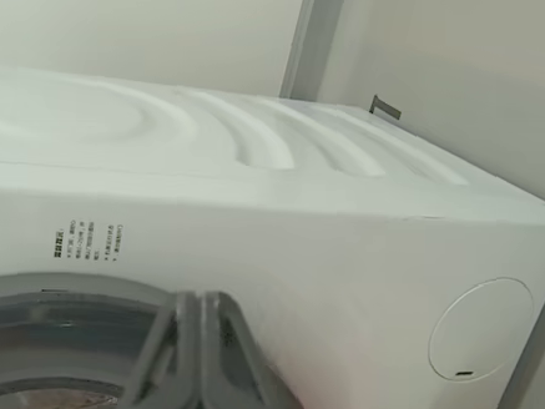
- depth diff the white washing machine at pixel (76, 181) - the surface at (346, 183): -9.5 centimetres.
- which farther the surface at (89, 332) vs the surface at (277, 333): The surface at (277, 333).
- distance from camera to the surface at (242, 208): 43.5 centimetres.
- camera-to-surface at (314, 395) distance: 49.7 centimetres.
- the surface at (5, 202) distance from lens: 38.6 centimetres.
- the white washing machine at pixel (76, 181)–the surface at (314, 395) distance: 25.6 centimetres.
